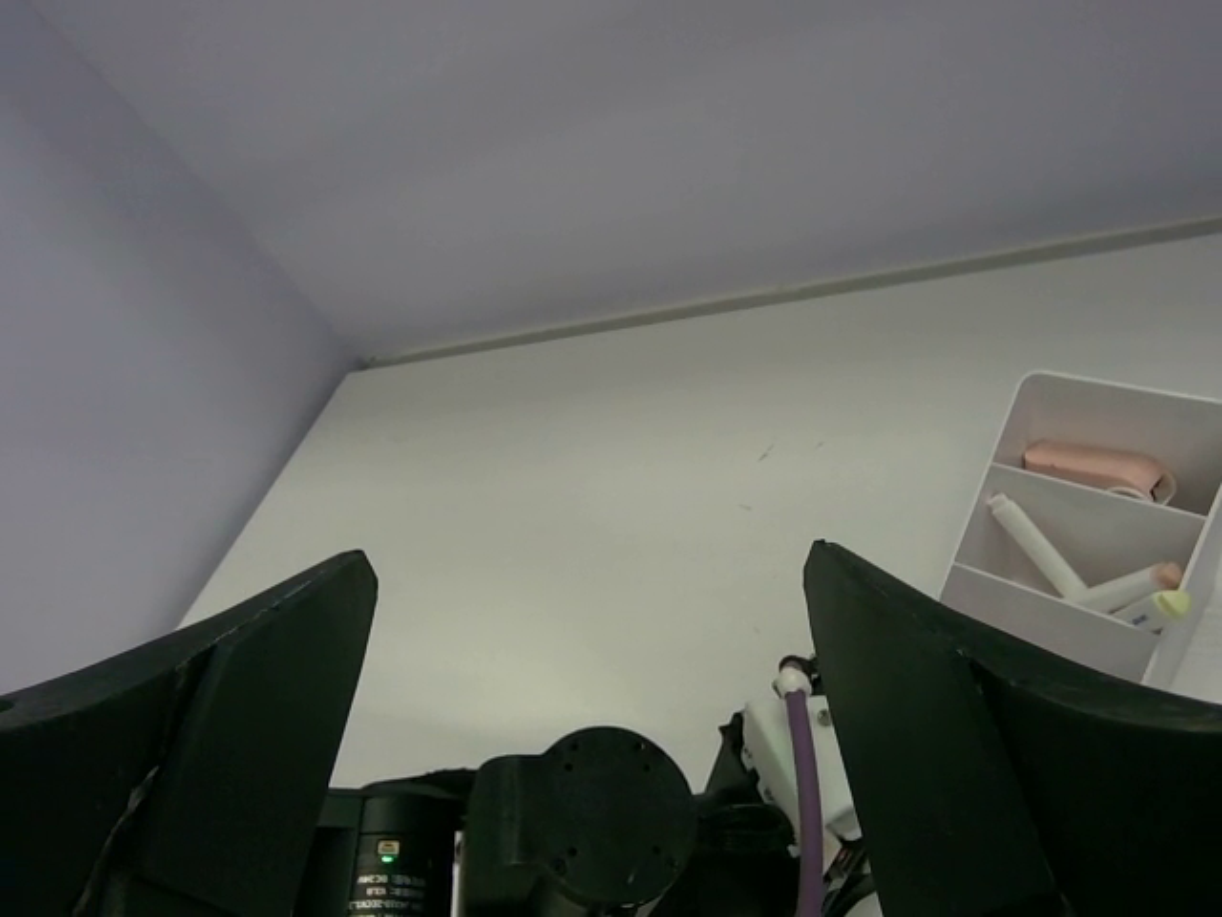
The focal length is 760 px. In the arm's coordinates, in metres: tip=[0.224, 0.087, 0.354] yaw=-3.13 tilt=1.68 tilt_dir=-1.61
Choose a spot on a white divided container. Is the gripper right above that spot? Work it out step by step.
White divided container: pixel (1110, 535)
Going straight down, the gripper lands: below the picture
Error right in the picture ~ 0.153 m
Error up in the picture ~ 0.142 m
Picture right, in the arm's axes = (cos(yaw), sin(yaw)) = (cos(-3.13), sin(-3.13)) = (-1.000, -0.012)
Picture up, in the arm's axes = (-sin(yaw), cos(yaw)) = (0.012, -1.000)
Move = error right * picture right + error up * picture up = 0.153 * (-1.000, -0.012) + 0.142 * (0.012, -1.000) = (-0.151, -0.144) m
New position = tip + move = (0.224, 0.087) + (-0.151, -0.144) = (0.073, -0.057) m
Length of the move = sqrt((-0.151)**2 + (-0.144)**2) = 0.209 m
Lined up (within 0.02 m)? 0.209 >= 0.02, so no
